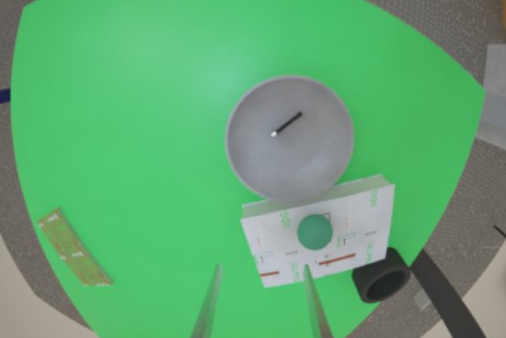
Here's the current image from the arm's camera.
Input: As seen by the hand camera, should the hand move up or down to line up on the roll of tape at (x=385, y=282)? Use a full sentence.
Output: To aim directly at the roll of tape at (x=385, y=282), the end effector must shift, in its own camera frame, down.
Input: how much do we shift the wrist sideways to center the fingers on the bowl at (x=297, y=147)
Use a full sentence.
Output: The arm's lateral step to align the jaws with the bowl at (x=297, y=147) is 3.8 cm to the right.
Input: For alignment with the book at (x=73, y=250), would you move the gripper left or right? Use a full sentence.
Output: In this image, the book at (x=73, y=250) sits on the gripper's left.
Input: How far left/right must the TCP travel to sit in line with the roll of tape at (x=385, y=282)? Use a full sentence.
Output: Measured left/right from the fingertips, the roll of tape at (x=385, y=282) sits 23.1 cm to the right.
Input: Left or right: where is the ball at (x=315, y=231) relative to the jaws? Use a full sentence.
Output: In this image, the ball at (x=315, y=231) sits on the gripper's right.
